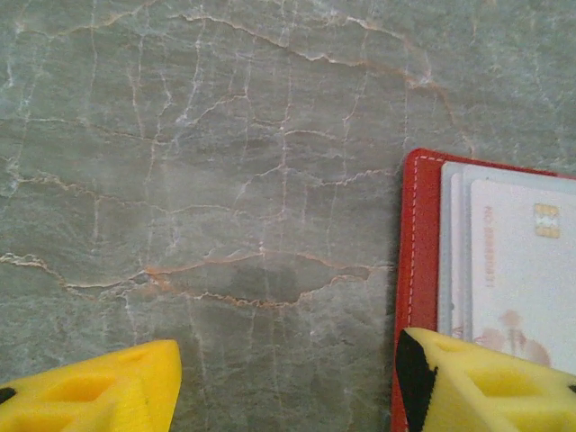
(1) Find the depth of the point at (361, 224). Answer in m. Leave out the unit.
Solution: 0.124
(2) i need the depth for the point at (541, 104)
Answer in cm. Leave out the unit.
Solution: 14.2
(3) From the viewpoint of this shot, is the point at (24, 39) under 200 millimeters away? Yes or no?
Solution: yes
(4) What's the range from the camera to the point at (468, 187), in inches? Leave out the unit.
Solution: 4.7
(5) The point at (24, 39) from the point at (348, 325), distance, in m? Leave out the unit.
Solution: 0.153
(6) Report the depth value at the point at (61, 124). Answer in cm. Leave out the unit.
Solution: 12.2
